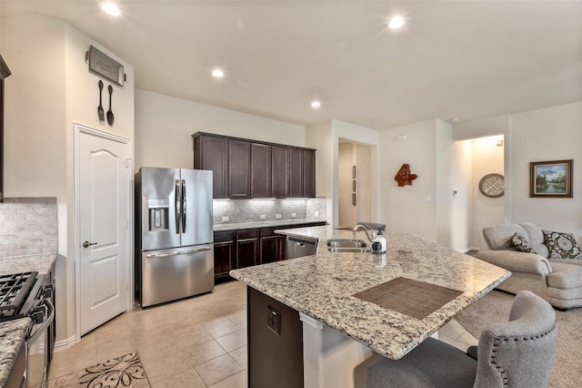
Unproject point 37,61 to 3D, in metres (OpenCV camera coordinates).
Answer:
(-2.31, -1.20, 2.44)

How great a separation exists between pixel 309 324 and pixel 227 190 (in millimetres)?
3591

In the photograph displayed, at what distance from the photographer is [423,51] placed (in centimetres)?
301

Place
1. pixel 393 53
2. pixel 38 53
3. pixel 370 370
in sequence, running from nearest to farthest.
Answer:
pixel 370 370 < pixel 38 53 < pixel 393 53

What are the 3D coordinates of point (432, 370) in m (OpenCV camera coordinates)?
(0.61, 0.76, 1.16)

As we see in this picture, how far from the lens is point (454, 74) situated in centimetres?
357

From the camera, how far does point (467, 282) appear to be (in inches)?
57.5

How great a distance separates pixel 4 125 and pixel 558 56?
5.78 m

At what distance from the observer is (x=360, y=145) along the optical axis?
7070mm

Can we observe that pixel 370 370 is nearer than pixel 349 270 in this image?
Yes

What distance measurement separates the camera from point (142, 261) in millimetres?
3354

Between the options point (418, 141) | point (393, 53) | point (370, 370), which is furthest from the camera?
point (418, 141)

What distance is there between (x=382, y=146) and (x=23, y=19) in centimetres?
634

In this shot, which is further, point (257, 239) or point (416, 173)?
point (416, 173)

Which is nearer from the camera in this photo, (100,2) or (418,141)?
(100,2)

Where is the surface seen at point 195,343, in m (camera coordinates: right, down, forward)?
(-0.91, 1.44, 2.58)

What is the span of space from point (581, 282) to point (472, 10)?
3326mm

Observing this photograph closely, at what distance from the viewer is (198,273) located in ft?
12.3

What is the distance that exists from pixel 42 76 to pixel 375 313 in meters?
3.34

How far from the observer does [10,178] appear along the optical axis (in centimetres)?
236

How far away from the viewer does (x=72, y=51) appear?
2.58 metres

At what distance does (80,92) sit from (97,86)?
0.23 metres

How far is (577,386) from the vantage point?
1.97 m
